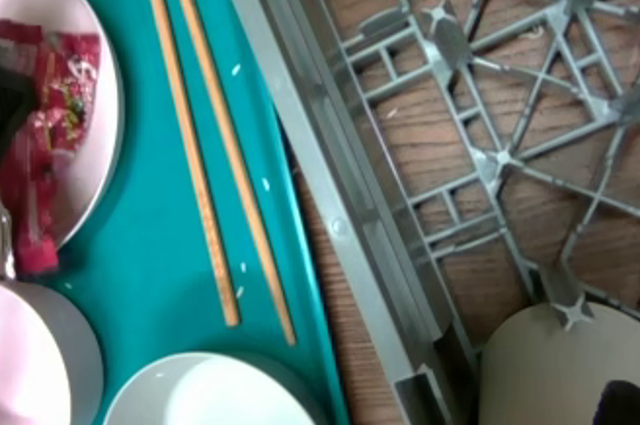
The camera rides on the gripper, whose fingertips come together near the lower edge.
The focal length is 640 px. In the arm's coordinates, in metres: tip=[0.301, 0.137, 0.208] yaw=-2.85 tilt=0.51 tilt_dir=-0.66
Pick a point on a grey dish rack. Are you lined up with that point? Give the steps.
Grey dish rack: pixel (603, 67)
Spot straight below the gripper: (415, 265)
Offset right in the image ≈ 0.072 m
Offset up in the image ≈ 0.079 m
Image right, in the arm's axes = (cos(yaw), sin(yaw)) = (cos(-2.85), sin(-2.85)) = (-0.958, -0.287)
Image up, in the arm's axes = (-sin(yaw), cos(yaw)) = (0.287, -0.958)
Move = offset right · image right + offset up · image up = 0.072 · (-0.958, -0.287) + 0.079 · (0.287, -0.958) = (-0.046, -0.096) m
Goal = tip + move = (0.301, 0.137) + (-0.046, -0.096) = (0.255, 0.041) m
Length of the move = √((-0.046)² + (-0.096)²) = 0.106 m
Lined up (within 0.02 m)? 0.106 ≥ 0.02, so no
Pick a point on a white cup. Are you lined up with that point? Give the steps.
White cup: pixel (576, 400)
Spot straight below the gripper: (415, 265)
Offset right in the image ≈ 0.054 m
Offset up in the image ≈ -0.034 m
Image right, in the arm's axes = (cos(yaw), sin(yaw)) = (cos(-2.85), sin(-2.85)) = (-0.958, -0.287)
Image up, in the arm's axes = (-sin(yaw), cos(yaw)) = (0.287, -0.958)
Move = offset right · image right + offset up · image up = 0.054 · (-0.958, -0.287) + (-0.034) · (0.287, -0.958) = (-0.061, 0.017) m
Goal = tip + move = (0.301, 0.137) + (-0.061, 0.017) = (0.240, 0.154) m
Length of the move = √((-0.061)² + 0.017²) = 0.063 m
Lined up (within 0.02 m)? 0.063 ≥ 0.02, so no
